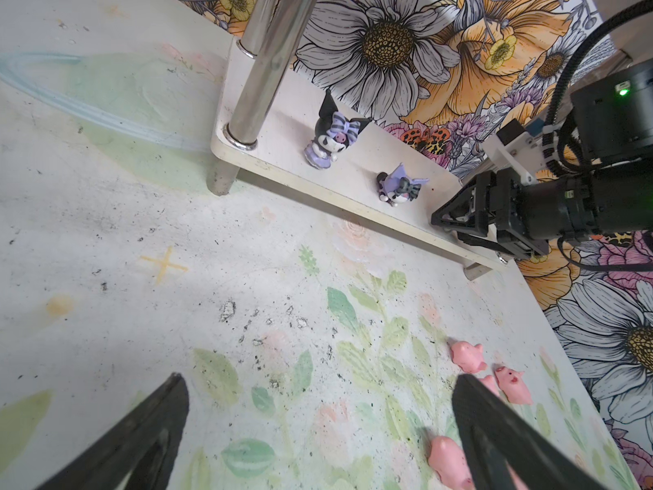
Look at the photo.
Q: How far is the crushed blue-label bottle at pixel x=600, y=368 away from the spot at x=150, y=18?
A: I can't tell, because I don't see any crushed blue-label bottle.
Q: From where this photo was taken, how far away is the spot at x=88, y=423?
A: approx. 151 mm
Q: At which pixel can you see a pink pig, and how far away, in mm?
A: x=445, y=460, 256 mm
